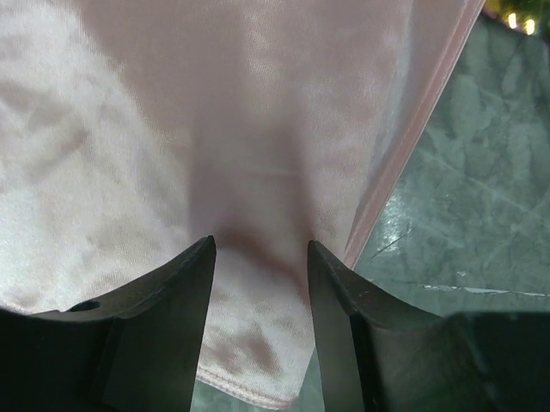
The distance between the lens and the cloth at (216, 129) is 15.1 centimetres.
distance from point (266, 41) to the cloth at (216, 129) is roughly 4.3 centimetres
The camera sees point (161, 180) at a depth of 16.0 centimetres.
